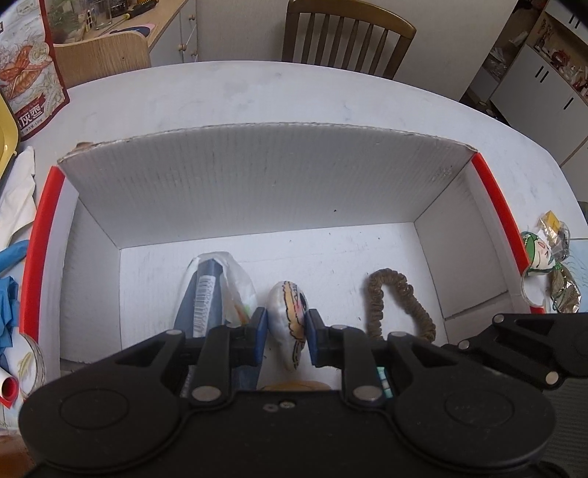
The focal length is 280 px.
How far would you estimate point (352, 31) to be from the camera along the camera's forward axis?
0.705 m

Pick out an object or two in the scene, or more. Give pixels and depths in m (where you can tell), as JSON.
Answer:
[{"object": "small white cartoon-printed pouch", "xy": [290, 313], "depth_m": 0.144}, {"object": "wooden chair", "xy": [349, 33], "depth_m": 0.717}, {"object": "snack bag", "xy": [29, 66]}, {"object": "white cardboard box", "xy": [272, 128], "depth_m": 0.130}]

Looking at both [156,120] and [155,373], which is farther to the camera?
[156,120]

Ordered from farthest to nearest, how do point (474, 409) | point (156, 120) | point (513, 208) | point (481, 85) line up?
point (481, 85), point (513, 208), point (156, 120), point (474, 409)

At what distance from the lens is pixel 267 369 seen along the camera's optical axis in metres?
0.175

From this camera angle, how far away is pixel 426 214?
8.96 inches

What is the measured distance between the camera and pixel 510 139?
398 millimetres

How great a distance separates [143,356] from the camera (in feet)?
0.255

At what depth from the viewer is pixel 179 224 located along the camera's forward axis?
0.185 meters

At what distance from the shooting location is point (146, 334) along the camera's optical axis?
0.571 feet

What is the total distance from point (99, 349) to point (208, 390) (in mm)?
123

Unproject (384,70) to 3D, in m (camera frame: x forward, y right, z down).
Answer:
(0.828, 0.365, -0.686)

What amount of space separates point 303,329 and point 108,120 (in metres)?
0.330

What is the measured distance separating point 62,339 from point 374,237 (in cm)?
23.9

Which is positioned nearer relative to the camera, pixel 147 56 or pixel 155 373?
pixel 155 373

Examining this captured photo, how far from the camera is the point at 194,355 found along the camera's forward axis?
0.091 m

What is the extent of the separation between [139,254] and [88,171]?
0.304 feet

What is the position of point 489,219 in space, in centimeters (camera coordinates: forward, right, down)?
(15.2, 14.0, -2.2)
